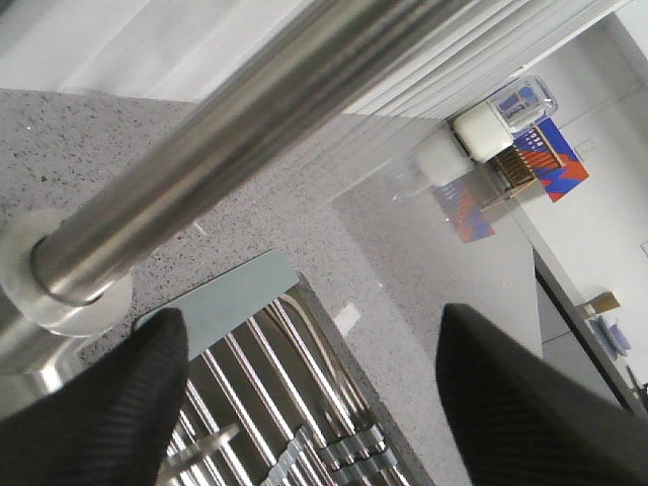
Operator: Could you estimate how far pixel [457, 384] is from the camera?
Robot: 10.5 cm
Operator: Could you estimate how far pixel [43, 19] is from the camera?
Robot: 23.9 cm
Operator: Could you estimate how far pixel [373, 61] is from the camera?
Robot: 9.9 cm
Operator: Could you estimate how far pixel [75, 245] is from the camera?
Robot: 12.9 cm
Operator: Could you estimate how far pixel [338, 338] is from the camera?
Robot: 44.8 cm
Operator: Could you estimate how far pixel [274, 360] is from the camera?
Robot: 39.3 cm
